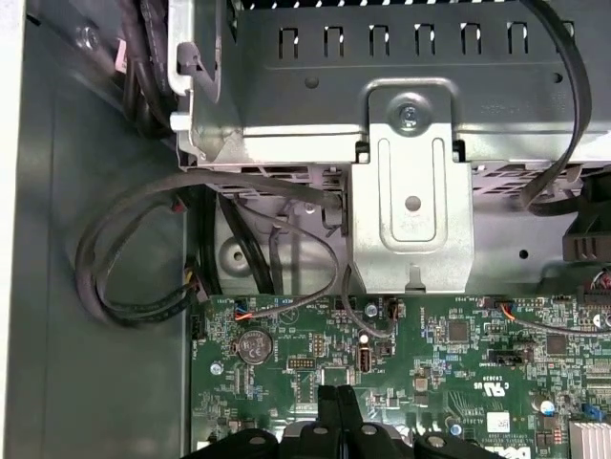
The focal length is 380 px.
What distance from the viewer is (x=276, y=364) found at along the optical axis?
230 mm

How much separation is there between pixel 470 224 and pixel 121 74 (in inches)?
6.04

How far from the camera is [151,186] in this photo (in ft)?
0.427

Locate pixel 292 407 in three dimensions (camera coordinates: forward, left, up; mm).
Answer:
(228, 7, -104)

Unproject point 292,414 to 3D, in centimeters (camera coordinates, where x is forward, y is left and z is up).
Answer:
(22.7, 0.7, -10.8)

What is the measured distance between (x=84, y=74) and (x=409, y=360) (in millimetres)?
215

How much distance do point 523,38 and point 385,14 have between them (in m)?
0.057

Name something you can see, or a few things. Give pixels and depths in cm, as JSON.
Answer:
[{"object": "metal drive cage", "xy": [410, 191], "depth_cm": 15.2}, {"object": "coin battery", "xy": [254, 345], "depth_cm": 22.5}]

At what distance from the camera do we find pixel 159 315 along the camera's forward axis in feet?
0.559

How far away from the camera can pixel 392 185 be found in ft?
0.500

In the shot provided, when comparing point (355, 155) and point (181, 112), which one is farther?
point (355, 155)

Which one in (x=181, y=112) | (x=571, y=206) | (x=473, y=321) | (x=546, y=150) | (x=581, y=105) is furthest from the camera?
(x=473, y=321)

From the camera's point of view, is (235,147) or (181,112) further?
(235,147)

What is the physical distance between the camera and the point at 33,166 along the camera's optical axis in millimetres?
112

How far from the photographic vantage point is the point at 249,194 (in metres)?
0.231

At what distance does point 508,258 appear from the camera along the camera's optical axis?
24.1 cm

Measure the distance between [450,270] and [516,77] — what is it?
0.083m

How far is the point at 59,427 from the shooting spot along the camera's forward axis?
0.394 feet
